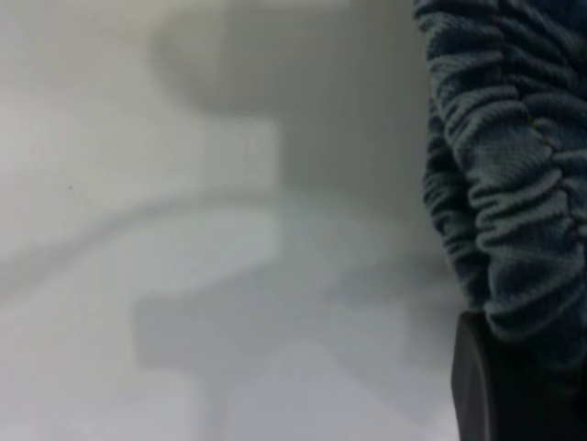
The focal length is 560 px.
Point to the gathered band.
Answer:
(513, 184)

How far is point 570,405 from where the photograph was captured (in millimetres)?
93

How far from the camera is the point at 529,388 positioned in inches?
3.80

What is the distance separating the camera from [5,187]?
0.24m

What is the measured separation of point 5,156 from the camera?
244 millimetres

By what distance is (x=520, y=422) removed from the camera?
3.39 inches

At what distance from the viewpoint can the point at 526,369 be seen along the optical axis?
4.02 inches
